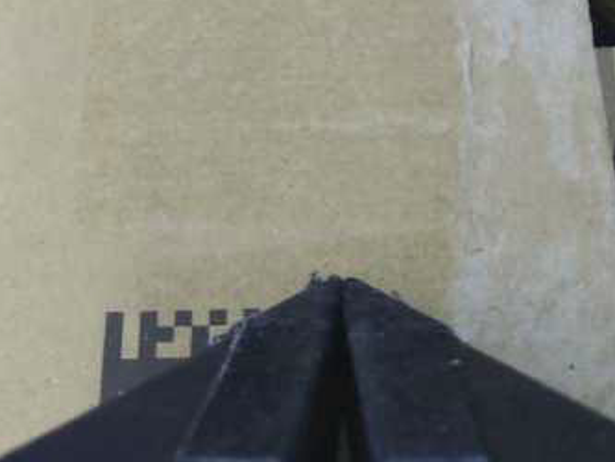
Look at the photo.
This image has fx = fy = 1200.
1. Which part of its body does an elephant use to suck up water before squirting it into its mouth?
An elephant uses its trunk to suck up water.
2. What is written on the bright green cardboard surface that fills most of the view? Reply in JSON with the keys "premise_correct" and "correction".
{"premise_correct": false, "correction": "The cardboard surface is brown or tan, not bright green."}
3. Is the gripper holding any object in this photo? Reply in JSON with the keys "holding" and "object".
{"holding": false, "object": null}
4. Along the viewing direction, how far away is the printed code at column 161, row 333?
In this image, the depth of the printed code at column 161, row 333 is roughly 16.0 cm.
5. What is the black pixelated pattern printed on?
The brown cardboard
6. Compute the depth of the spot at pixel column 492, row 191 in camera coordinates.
Measured from the camera, the spot at pixel column 492, row 191 is 16.9 cm away.
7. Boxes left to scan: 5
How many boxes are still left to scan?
There are 5 boxes left to scan.
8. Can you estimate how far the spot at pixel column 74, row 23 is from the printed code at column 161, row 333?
The actual distance between the printed code at column 161, row 333 and the spot at pixel column 74, row 23 is close to 5.7 cm.
